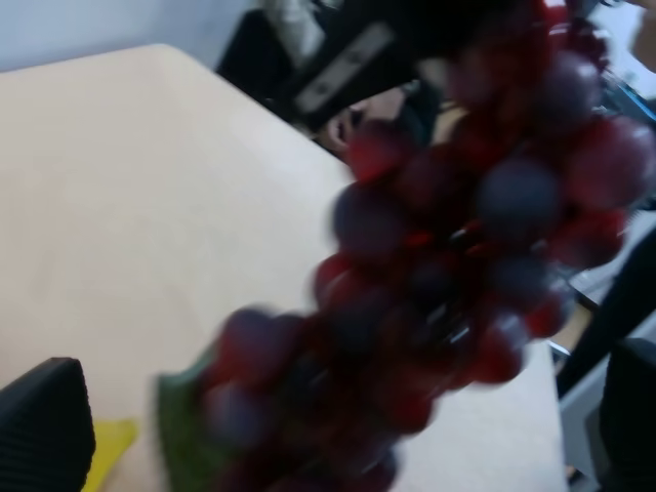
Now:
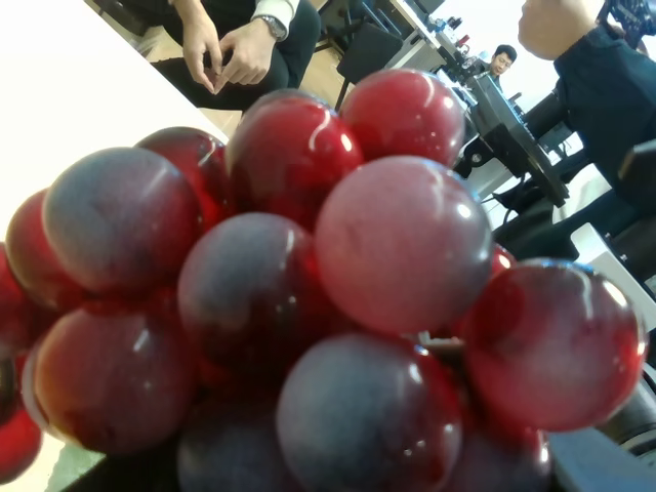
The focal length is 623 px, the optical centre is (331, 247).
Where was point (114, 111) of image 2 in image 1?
[271, 168]
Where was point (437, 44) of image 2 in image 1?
hidden
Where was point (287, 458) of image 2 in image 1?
moved
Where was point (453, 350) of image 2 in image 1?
moved
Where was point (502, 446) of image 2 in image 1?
on the gripper
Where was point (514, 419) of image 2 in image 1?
on the gripper
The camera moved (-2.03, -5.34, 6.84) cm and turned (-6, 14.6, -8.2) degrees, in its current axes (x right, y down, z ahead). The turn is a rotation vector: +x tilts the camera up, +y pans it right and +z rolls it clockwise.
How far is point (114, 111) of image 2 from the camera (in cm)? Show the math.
Same point in image 1: (271, 168)
Lens distortion: small
With the camera's turn undone = (271, 168) rotated by (6, -14.6, 8.2) degrees = (119, 73)
Parallax in y = 73 − 111 = -38 px
Pixels from centre = 73 − 247 = -174 px
Depth = (focal length × move down − pixels from centre × move ahead) ÷ parallax = (623 × (-5.34) − (-174) × 6.84) ÷ (-38) = (-3326.82 − (-1190.16)) ÷ (-38) = -2136.66 ÷ (-38) = 56.2 cm
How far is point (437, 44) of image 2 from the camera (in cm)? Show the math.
Same point in image 1: hidden, so can't triangulate
Depth by eye ≈ 474.6 cm
